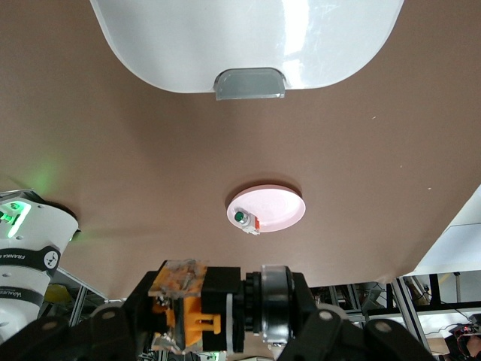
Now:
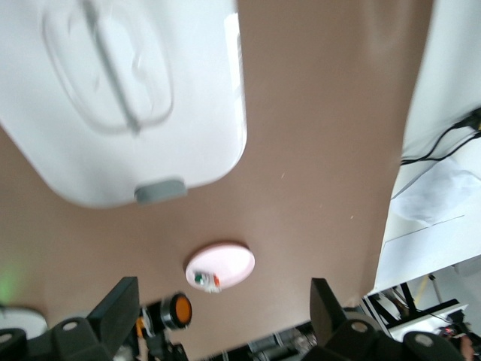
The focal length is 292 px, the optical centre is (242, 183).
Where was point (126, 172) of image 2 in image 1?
[215, 43]
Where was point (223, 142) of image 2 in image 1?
[364, 24]
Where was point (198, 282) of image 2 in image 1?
[237, 220]
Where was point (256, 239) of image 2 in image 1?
[314, 188]
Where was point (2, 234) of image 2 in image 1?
[44, 118]
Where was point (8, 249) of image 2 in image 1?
[49, 137]
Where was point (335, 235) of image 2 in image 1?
[400, 205]
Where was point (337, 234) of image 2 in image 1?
[403, 204]
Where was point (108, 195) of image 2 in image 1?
[181, 75]
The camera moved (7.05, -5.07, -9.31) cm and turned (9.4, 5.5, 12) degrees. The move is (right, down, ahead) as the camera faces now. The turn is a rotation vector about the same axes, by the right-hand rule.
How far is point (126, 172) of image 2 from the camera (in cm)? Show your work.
Match in image 1: (215, 43)
Lens distortion: small
Corrected for the turn = (215, 43) rotated by (-9.4, -5.5, -12) degrees = (166, 107)
Parallax in y = 107 − 172 = -65 px
Pixels from centre = 107 − 183 = -76 px
Depth = (focal length × move down − pixels from centre × move ahead) / parallax = (292 × (-5.07) − (-76) × (-9.31)) / (-65) = (-1480.44 − 707.56) / (-65) = -2188 / (-65) = 33.7 cm
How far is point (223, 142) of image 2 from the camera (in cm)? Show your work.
Match in image 1: (364, 24)
Lens distortion: small
Corrected for the turn = (364, 24) rotated by (-9.4, -5.5, -12) degrees = (298, 68)
Parallax in x = 298 − 223 = 75 px
Pixels from centre = 298 − 242 = 56 px
Depth = (focal length × move right − pixels from centre × move ahead) / parallax = (292 × 7.05 − 56 × (-9.31)) / 75 = (2058.6 − (-521.36)) / 75 = 2579.96 / 75 = 34.4 cm
